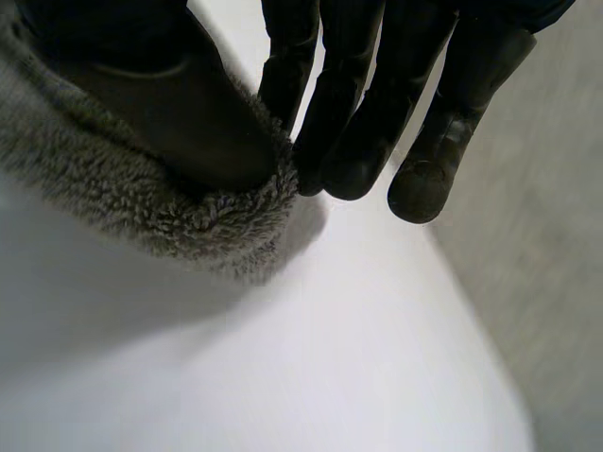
Q: Which sits closer to the camera, the spot at (x=509, y=370) or the spot at (x=590, y=150), in this frame?
A: the spot at (x=590, y=150)
Q: At what distance from the camera does the spot at (x=592, y=183) appear?
A: 20.5 in
Q: From this vantage point, how far off is the spot at (x=532, y=145)?
A: 21.6 in
Q: If I'm looking through this camera, how far away is the spot at (x=501, y=290)?
A: 23.6 in
Q: Estimate the real-world distance between the spot at (x=501, y=290) and the spot at (x=489, y=217).
A: 4.7 in
Q: please estimate depth for the spot at (x=547, y=300)
A: 22.4 in
Q: What's the depth to the spot at (x=489, y=217)?
A: 23.2 in
